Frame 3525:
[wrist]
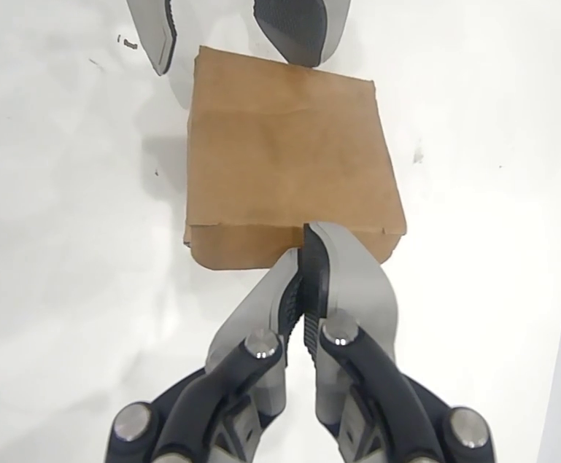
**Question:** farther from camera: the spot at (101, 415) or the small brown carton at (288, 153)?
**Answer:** the spot at (101, 415)

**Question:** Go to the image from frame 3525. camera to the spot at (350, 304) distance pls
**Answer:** 91 mm

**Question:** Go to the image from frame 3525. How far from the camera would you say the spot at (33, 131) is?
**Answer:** 202 mm

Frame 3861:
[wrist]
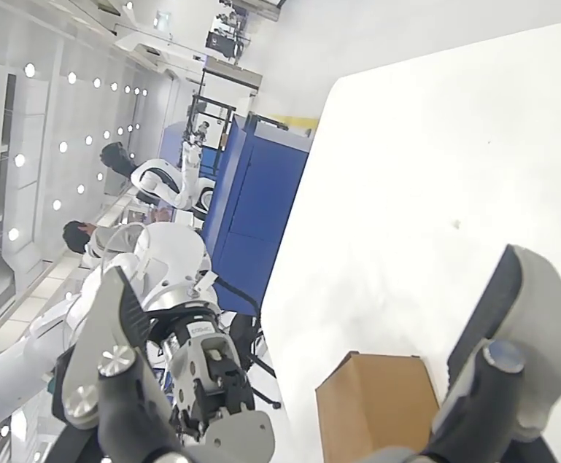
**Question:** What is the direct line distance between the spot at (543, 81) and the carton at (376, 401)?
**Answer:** 292 mm

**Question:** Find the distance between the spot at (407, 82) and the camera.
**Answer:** 478 mm

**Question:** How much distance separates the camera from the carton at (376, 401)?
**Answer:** 278 mm

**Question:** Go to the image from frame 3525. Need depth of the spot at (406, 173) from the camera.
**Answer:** 262 mm

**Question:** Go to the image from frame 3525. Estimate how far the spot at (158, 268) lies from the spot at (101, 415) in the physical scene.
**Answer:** 104 mm

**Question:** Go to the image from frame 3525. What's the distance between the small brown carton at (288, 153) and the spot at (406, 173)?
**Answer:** 163 mm

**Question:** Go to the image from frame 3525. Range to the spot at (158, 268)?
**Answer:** 224 mm

